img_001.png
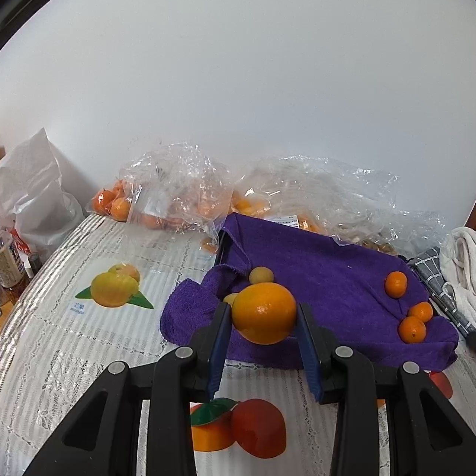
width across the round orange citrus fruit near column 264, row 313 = 1.3 inches.
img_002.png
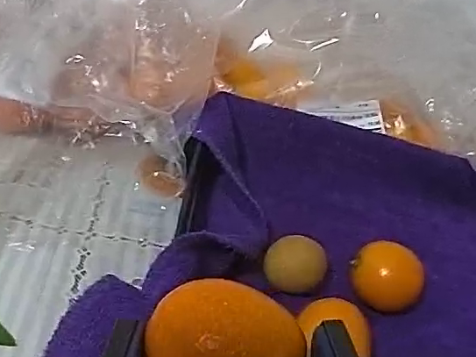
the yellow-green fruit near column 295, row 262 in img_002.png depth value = 9.0 inches.
